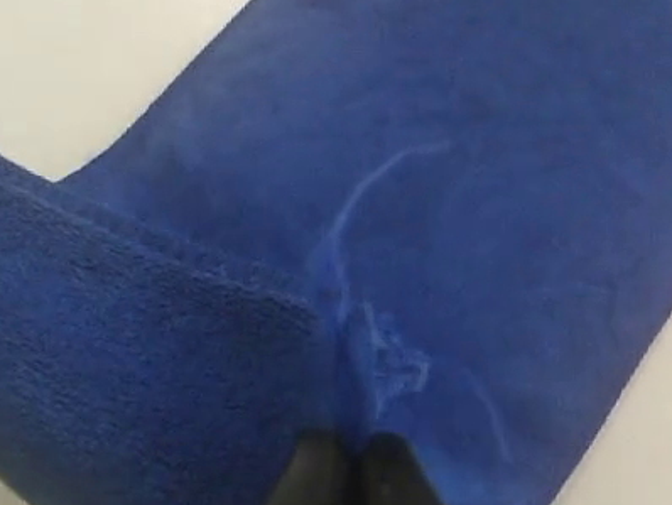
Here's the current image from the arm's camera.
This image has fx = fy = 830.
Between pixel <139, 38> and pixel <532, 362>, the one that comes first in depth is pixel <532, 362>.
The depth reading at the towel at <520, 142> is 42.2 centimetres.
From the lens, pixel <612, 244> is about 38.7 centimetres away.
